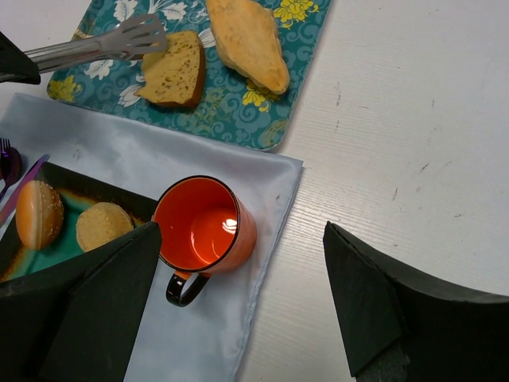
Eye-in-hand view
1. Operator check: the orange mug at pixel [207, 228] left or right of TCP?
left
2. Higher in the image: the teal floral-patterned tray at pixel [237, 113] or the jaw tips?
the teal floral-patterned tray at pixel [237, 113]
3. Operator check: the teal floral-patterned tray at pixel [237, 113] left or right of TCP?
left
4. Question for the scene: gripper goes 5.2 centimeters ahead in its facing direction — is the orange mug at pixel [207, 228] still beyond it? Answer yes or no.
yes
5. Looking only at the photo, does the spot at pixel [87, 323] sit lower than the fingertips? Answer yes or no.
yes
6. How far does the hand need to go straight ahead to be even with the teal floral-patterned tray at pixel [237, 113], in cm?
25 centimeters
